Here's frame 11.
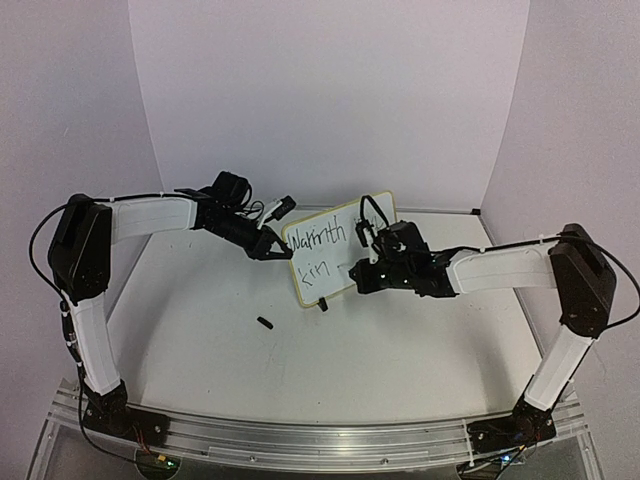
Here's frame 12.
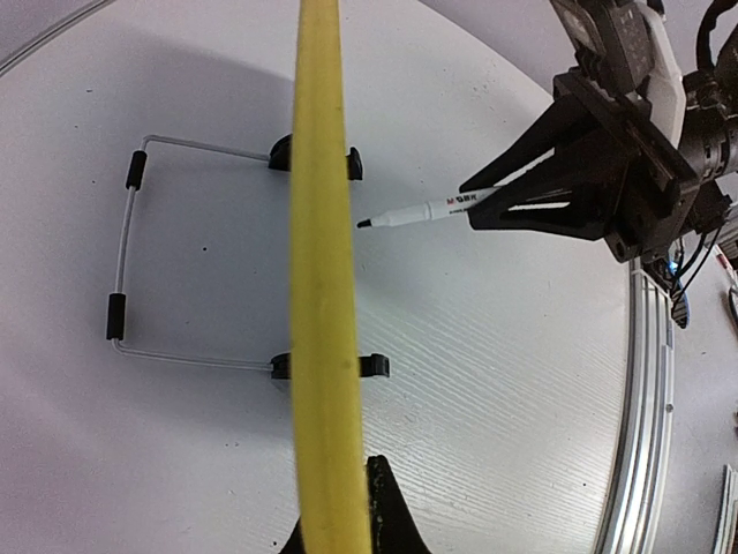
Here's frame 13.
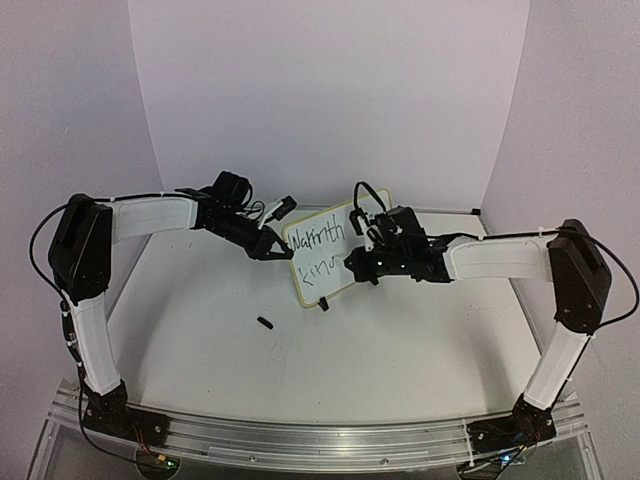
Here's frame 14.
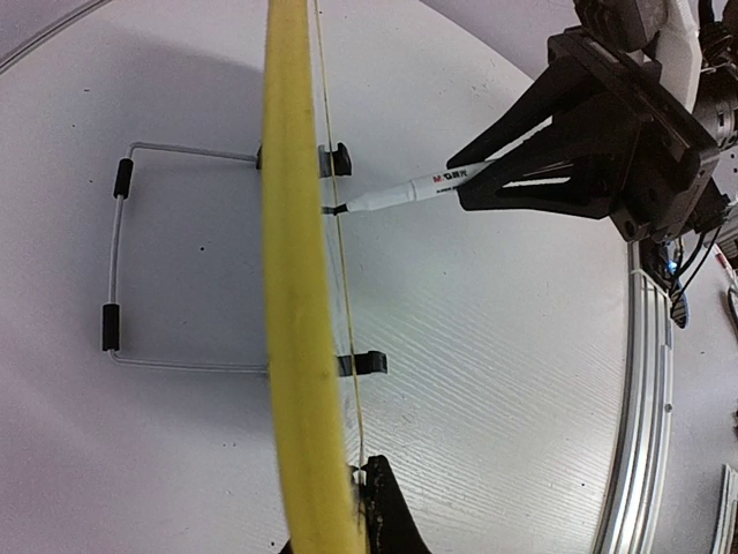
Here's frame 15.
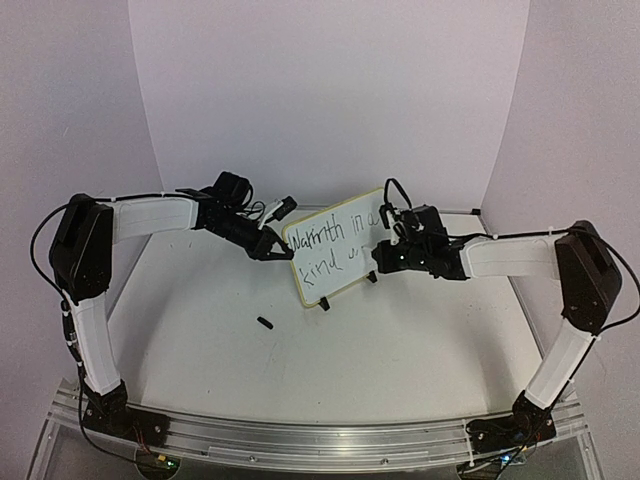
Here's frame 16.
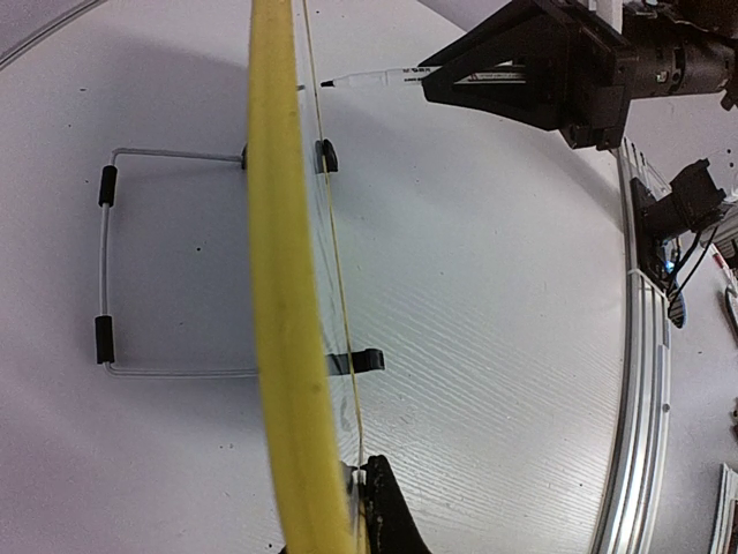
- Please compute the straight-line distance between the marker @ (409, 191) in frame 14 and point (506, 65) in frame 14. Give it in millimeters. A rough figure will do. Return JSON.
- {"answer_mm": 502}
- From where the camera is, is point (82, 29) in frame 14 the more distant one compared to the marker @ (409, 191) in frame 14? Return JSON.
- {"answer": true}
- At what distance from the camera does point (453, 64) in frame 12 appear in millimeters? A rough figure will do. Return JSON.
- {"answer_mm": 455}
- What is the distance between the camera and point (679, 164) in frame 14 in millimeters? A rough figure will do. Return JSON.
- {"answer_mm": 117}
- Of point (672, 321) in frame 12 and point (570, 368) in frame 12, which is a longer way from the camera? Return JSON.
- {"answer": "point (672, 321) in frame 12"}
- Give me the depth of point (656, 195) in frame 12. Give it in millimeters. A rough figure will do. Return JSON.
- {"answer_mm": 144}
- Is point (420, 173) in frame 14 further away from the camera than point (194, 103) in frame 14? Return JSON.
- {"answer": true}
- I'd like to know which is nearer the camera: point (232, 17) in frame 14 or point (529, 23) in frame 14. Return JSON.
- {"answer": "point (232, 17) in frame 14"}
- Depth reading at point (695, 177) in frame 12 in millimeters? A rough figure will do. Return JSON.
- {"answer_mm": 125}
